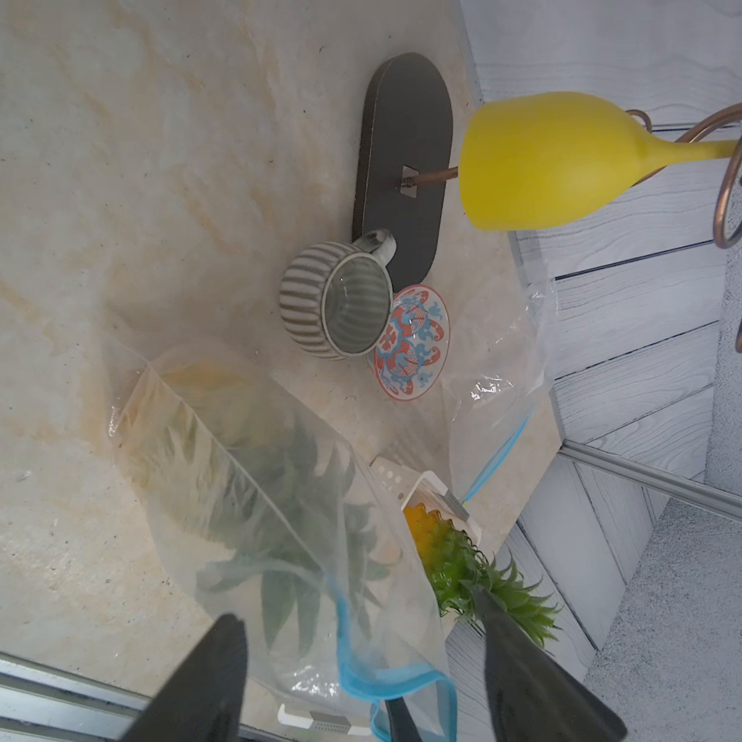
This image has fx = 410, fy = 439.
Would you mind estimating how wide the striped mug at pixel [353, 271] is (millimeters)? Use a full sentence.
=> The true width of the striped mug at pixel [353, 271] is 107 mm.
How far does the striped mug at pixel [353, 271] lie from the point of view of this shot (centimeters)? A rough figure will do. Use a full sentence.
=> The striped mug at pixel [353, 271] lies at roughly 38 cm from the camera.
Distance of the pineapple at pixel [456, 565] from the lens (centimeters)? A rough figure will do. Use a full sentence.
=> From where the picture was taken, the pineapple at pixel [456, 565] is about 50 cm away.
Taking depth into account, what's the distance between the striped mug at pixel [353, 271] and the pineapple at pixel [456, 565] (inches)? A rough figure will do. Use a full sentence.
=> The direct distance between the striped mug at pixel [353, 271] and the pineapple at pixel [456, 565] works out to 13 in.
